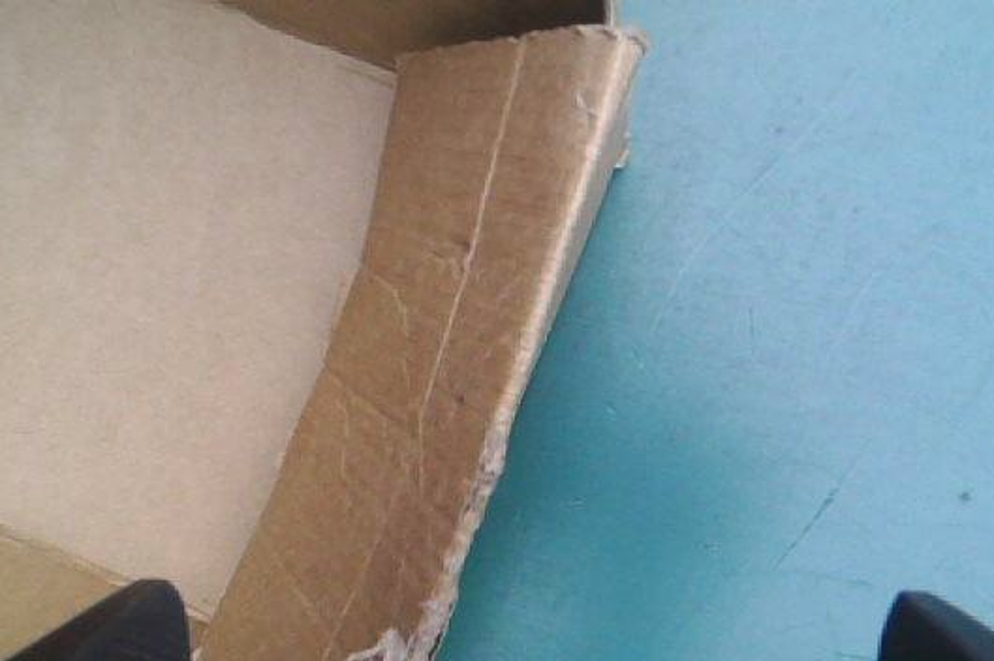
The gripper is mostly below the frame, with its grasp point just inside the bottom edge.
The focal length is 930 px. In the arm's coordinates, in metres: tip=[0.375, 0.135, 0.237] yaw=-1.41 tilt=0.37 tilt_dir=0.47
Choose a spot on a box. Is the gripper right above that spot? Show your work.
Box: pixel (170, 183)
Going straight down, the gripper lands at: (586, 512)
Error right in the image ≈ -0.125 m
Error up in the image ≈ 0.095 m
Image right, in the arm's axes = (cos(yaw), sin(yaw)) = (cos(-1.41), sin(-1.41)) = (0.160, -0.987)
Image up, in the arm's axes = (-sin(yaw), cos(yaw)) = (0.987, 0.160)
Move = error right · image right + error up · image up = -0.125 · (0.160, -0.987) + 0.095 · (0.987, 0.160) = (0.074, 0.139) m
Target = tip + move = (0.375, 0.135) + (0.074, 0.139) = (0.449, 0.274) m
Length of the move = √(0.074² + 0.139²) = 0.157 m
Lined up (within 0.02 m)? 0.157 ≥ 0.02, so no
